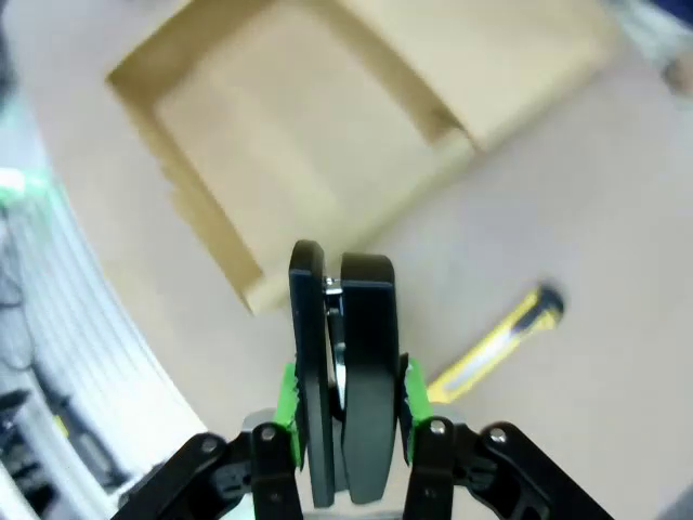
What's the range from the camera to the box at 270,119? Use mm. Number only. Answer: 332
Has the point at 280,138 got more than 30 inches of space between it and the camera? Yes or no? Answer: no
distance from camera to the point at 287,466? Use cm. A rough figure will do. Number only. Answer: 10
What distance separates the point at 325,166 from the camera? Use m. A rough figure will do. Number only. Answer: 0.33
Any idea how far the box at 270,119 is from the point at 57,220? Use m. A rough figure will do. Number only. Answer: 0.43
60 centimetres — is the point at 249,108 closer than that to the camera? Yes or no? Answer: yes
